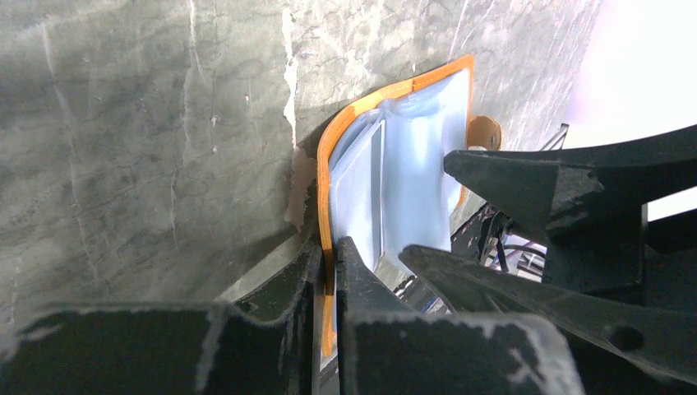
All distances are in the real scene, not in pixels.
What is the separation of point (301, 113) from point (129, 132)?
0.200ft

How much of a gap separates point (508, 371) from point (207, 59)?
0.10m

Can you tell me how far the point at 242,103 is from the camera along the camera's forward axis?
0.12 m

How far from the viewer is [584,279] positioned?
163 mm

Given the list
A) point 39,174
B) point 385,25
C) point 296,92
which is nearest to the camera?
point 39,174

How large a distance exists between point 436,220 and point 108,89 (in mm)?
159

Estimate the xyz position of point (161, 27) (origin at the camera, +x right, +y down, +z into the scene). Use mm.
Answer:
(-47, -44, 89)

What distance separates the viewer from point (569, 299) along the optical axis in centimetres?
12.2

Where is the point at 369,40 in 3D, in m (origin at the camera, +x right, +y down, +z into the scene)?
(0.009, -0.068, 0.151)

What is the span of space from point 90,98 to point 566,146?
76.4cm

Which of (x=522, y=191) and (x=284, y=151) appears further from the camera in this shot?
(x=522, y=191)

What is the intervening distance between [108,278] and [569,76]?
59.1 cm

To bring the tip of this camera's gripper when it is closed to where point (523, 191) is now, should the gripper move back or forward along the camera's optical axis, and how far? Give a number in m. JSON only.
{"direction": "forward", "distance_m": 0.029}

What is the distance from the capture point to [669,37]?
522 mm

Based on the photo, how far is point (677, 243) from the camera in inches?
5.68

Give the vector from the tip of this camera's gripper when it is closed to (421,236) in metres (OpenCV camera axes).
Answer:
(0.047, 0.003, 0.048)

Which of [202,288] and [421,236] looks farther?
[421,236]

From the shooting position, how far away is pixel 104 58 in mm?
82

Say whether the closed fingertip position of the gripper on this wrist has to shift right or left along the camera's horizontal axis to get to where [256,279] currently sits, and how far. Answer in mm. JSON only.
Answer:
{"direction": "left", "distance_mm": 32}

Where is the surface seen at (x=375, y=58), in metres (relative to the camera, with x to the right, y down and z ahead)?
(0.012, -0.063, 0.158)

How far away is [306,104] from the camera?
0.14 meters

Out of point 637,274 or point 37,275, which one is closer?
point 37,275

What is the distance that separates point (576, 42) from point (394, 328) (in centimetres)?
56.6

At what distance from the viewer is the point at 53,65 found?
0.249 feet

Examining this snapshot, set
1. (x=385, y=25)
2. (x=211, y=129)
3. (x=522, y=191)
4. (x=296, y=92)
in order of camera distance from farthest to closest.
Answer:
1. (x=522, y=191)
2. (x=385, y=25)
3. (x=296, y=92)
4. (x=211, y=129)

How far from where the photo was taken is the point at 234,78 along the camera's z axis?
0.11 m

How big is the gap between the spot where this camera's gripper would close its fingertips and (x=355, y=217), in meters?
0.02
